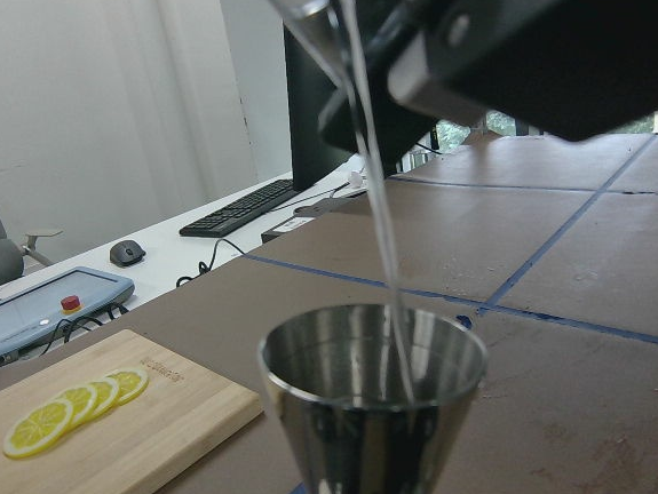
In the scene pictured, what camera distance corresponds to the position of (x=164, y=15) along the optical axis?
2374mm

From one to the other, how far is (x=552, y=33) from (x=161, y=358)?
1.683ft

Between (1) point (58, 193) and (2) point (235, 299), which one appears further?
(1) point (58, 193)

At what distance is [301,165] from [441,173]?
300mm

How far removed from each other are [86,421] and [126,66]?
253.6 centimetres

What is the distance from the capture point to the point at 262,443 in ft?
1.353

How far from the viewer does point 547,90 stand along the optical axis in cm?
7.9

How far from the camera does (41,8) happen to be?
7.573ft

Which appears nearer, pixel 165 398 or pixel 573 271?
pixel 165 398

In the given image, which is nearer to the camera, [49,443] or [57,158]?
[49,443]

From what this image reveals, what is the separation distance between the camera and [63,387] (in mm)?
503

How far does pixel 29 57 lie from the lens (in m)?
2.295

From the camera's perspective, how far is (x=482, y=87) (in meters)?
0.081

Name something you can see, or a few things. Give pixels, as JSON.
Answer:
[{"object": "thin stream", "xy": [375, 196]}]

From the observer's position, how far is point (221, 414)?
427mm

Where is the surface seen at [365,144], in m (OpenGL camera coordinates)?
(0.008, 0.023, -0.121)

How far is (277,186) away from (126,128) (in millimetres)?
1478

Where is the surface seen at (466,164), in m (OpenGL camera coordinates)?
(0.290, 0.175, -1.127)
